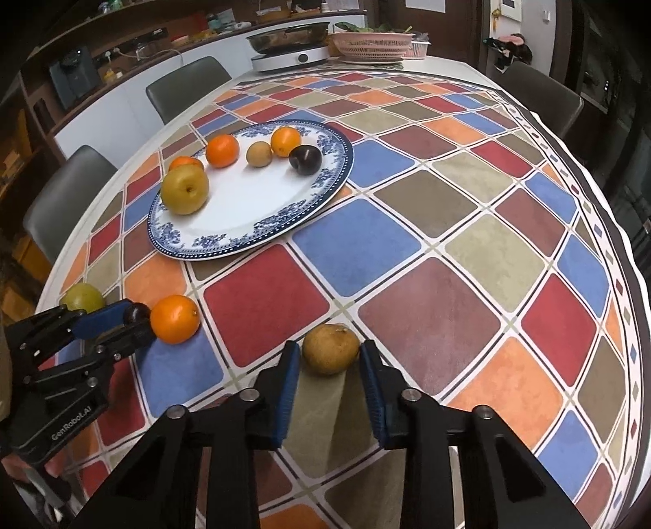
Q: Estimate, in the real 3D scene, the distance from the spot at pixel (368, 267) to the spot at pixel (191, 145).
(a) 0.089 m
(b) 0.179 m
(c) 0.361 m
A: (c) 0.361 m
Q: I'd like to know the distance between the spot at pixel (369, 152) and the spot at pixel (494, 387).
(a) 0.231 m
(b) 0.448 m
A: (a) 0.231 m
Q: How far does the spot at pixel (435, 378) lie from the point of view of this shot?
(a) 0.060 m
(b) 0.120 m
A: (b) 0.120 m
Q: does the spot at pixel (130, 350) sit closer to the lens than the spot at pixel (369, 152) does
(a) Yes
(b) No
A: (a) Yes
Q: Along the viewing direction, how far away is the spot at pixel (368, 267)?
(a) 0.090 m
(b) 0.159 m
(c) 0.051 m
(d) 0.029 m
A: (b) 0.159 m
Q: Which would the camera see as farther away: the spot at pixel (191, 145) or the spot at pixel (206, 342)?
(a) the spot at pixel (206, 342)
(b) the spot at pixel (191, 145)
A: (b) the spot at pixel (191, 145)
Q: How far does the camera sit from the spot at pixel (494, 387)?
(a) 0.416 m
(b) 0.110 m
(c) 0.214 m
A: (b) 0.110 m
